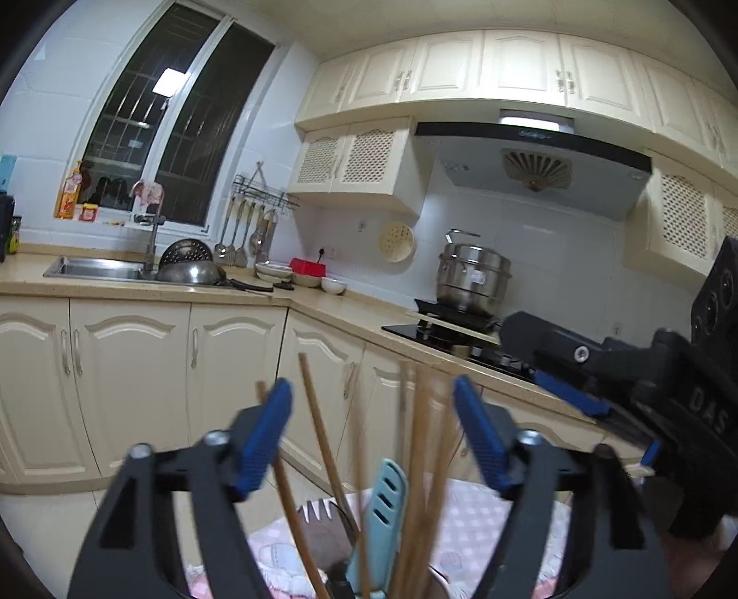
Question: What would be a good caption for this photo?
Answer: A gripper reaches toward a bunch of utensils in a home kitchen at night.

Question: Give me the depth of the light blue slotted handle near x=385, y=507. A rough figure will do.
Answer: 130 millimetres.

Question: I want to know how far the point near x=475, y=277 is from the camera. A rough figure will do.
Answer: 944 millimetres.

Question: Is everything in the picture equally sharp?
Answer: No, the nearby gripper fingers are blurry.

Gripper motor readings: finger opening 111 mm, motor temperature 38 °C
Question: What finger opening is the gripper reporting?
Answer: 111 mm

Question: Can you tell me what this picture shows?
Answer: A gripper with blue-padded fingers is poised over a holder of chopsticks and utensils in a kitchen with cream cabinets, a sink, a stove and a range hood.

